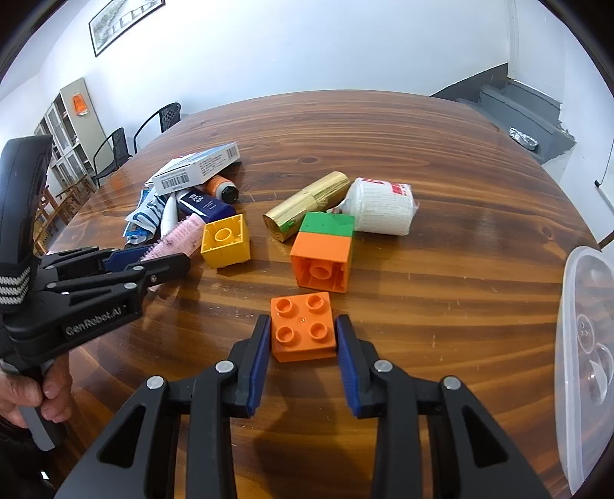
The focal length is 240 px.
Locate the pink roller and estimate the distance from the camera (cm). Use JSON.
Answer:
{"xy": [180, 238], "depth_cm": 16.9}

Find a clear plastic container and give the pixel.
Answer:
(587, 346)

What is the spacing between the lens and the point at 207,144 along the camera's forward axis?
1.230 ft

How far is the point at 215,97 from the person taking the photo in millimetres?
1604

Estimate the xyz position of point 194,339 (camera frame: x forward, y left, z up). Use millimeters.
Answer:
(135, 70, -49)

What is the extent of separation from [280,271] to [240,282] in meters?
0.03

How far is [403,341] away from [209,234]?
0.15 metres

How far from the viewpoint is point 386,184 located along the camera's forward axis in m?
0.14

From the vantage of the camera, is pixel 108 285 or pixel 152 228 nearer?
pixel 108 285

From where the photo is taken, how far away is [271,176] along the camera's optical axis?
248 millimetres

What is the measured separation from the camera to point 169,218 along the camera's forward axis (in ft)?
0.65

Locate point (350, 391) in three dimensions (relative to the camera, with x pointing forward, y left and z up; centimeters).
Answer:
(7.6, -1.8, -4.7)

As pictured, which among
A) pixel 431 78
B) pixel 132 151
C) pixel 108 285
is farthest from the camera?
pixel 132 151

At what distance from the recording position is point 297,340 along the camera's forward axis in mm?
109

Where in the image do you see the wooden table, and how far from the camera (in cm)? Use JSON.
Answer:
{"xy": [422, 126], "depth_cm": 32.1}

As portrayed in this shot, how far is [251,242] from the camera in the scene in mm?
184

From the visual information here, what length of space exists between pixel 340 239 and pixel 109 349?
0.20 meters

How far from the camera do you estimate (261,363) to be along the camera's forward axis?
8.7 centimetres

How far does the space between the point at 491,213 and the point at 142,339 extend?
321 millimetres

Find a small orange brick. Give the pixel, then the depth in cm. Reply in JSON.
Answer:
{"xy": [301, 330], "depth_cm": 11.2}

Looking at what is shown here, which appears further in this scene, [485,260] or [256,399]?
[485,260]
